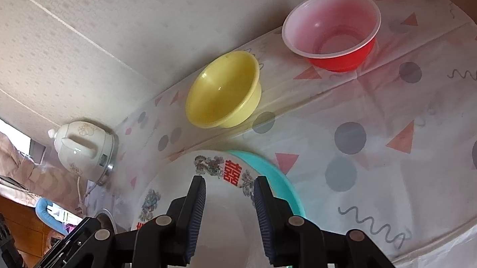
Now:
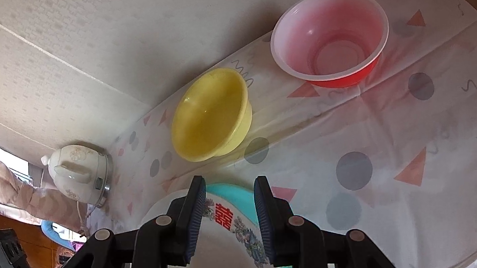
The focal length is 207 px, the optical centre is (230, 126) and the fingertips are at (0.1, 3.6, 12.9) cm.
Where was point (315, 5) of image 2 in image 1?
[322, 3]
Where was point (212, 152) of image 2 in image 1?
[224, 120]
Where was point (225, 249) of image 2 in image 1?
[230, 210]
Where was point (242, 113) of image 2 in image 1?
[253, 89]
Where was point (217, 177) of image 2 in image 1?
[226, 145]
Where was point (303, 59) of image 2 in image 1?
[309, 45]
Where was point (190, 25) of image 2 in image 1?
[210, 14]
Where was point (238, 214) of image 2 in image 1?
[246, 167]
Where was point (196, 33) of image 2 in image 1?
[214, 22]
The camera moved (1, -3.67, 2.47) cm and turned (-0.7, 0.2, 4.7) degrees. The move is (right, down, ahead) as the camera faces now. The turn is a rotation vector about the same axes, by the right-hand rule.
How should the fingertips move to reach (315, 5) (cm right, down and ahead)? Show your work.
Match in image 1: (322, 3)
Lens distortion: too large to triangulate
Estimated depth ≈ 17.6 cm
Right of the camera ≈ 9.0 cm
Down from the camera ≈ -12.8 cm
Offset = (right, down, depth) - fingertips = (9.0, -12.8, 17.6) - (0.1, 3.6, 12.9) = (8.9, -16.4, 4.7) cm
Would the fingertips close on that exact spot? no
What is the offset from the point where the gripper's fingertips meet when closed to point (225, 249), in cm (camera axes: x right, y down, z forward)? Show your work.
Match in image 1: (230, 210)
Lens distortion: too large to triangulate
Estimated depth ≈ 17.0 cm
Right of the camera ≈ -0.4 cm
Down from the camera ≈ 11.6 cm
Offset = (right, down, depth) - fingertips = (-0.4, 11.6, 17.0) - (0.1, 3.6, 12.9) = (-0.5, 8.0, 4.1) cm
Would the fingertips close on that exact spot? no
